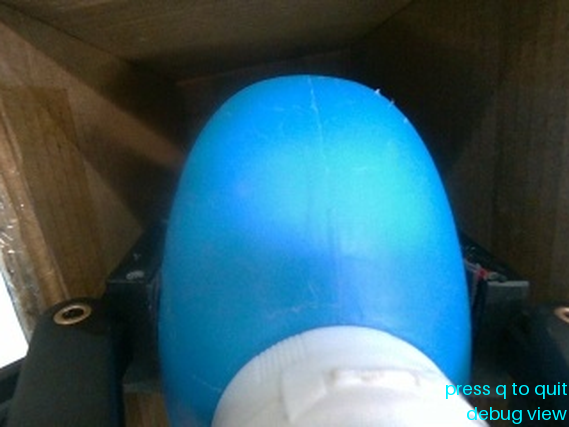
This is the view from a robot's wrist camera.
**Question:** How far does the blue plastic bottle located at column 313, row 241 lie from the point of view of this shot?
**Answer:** Depth: 0.064 meters.

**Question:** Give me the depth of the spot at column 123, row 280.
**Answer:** 0.069 meters from the camera.

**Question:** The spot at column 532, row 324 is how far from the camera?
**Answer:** Maybe 0.068 meters.

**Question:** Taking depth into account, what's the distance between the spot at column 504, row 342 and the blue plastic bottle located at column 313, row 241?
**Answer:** Approximately 0.043 meters.

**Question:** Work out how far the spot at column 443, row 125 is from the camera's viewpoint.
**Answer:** About 0.120 meters.

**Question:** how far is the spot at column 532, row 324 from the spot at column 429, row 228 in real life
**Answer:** I get 0.023 meters.

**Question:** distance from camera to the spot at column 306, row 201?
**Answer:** Approximately 0.065 meters.

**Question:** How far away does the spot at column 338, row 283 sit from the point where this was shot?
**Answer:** I'd estimate 0.063 meters.

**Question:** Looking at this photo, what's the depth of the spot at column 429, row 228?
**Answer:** 0.071 meters from the camera.

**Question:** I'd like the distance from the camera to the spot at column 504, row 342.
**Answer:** Looks like 0.075 meters.

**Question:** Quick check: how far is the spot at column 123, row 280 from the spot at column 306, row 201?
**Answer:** Close to 0.036 meters.

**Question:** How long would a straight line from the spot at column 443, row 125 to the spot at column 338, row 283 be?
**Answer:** Roughly 0.079 meters.

